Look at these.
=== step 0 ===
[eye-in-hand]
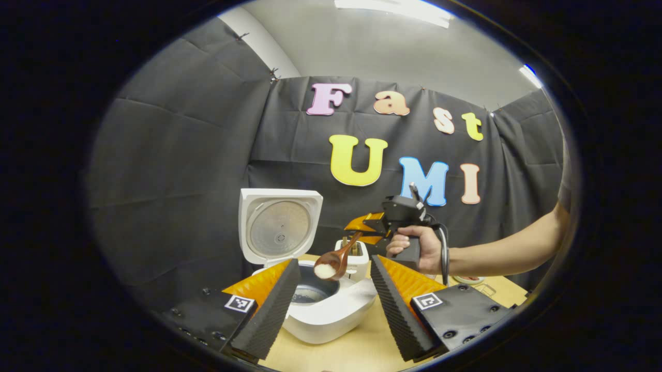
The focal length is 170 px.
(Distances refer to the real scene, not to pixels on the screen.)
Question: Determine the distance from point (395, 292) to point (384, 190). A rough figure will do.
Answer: around 97cm

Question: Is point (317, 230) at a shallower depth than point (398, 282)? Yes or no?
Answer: no

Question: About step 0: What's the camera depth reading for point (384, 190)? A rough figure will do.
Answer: around 101cm

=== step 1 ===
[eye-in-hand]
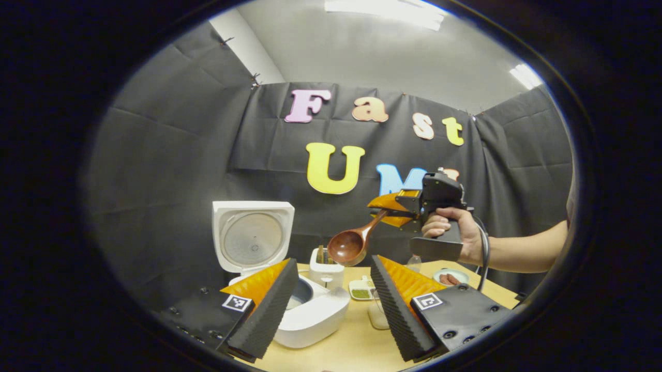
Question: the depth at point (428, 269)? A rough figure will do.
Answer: around 83cm

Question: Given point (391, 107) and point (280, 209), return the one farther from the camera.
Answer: point (391, 107)

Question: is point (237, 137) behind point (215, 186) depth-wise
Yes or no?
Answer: yes

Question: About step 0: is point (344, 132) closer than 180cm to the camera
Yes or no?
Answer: yes

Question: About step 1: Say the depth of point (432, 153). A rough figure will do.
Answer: around 105cm

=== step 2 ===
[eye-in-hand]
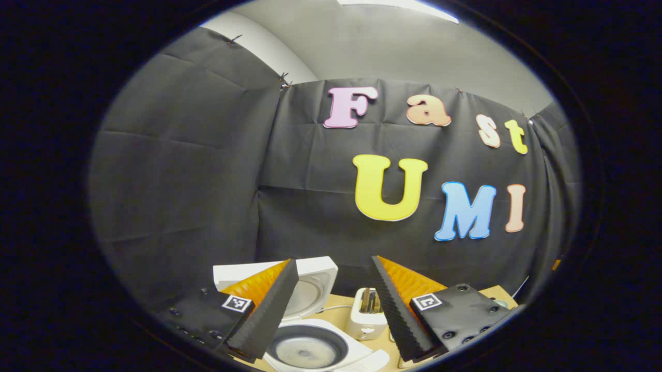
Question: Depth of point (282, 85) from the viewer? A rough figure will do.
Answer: around 99cm

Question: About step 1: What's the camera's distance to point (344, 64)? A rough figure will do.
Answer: around 190cm

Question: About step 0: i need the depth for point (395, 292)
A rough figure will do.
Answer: around 8cm

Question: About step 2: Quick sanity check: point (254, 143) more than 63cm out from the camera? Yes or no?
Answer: yes

